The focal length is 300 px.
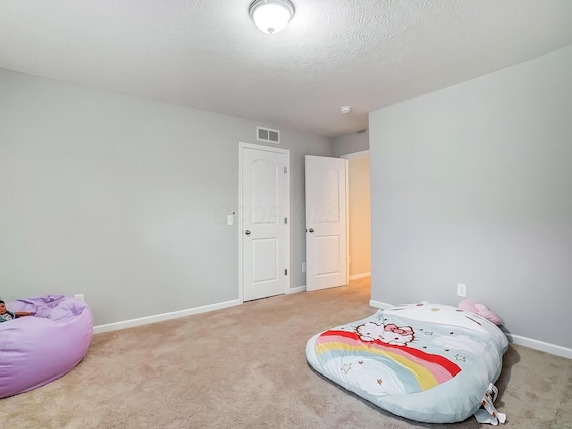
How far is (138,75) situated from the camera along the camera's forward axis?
2685mm

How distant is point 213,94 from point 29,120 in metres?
1.70

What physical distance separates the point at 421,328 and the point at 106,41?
3.32 m

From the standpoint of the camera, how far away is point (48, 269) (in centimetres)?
269

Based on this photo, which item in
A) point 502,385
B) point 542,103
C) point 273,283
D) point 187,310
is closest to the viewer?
point 502,385

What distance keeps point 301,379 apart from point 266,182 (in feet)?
8.86

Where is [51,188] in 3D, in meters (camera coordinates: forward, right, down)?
(2.72, -2.21, -0.25)

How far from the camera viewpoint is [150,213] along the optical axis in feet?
10.7

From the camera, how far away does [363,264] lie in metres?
5.49

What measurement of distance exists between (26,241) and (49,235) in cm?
17

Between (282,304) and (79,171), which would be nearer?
(79,171)

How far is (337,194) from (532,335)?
2.93 m

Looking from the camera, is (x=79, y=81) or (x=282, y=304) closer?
(x=79, y=81)

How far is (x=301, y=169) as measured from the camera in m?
4.62

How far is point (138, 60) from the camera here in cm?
243

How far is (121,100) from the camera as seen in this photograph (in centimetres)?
307

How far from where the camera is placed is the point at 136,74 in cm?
266

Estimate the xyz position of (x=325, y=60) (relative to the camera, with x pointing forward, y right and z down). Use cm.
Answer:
(249, 33, -129)

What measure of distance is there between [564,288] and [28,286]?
454 cm

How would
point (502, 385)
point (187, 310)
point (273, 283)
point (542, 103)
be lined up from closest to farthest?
point (502, 385) < point (542, 103) < point (187, 310) < point (273, 283)

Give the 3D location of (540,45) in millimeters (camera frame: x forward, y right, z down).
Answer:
(2361, 1968, -1306)

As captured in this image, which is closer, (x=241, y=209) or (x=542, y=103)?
(x=542, y=103)

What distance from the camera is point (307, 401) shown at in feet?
5.95
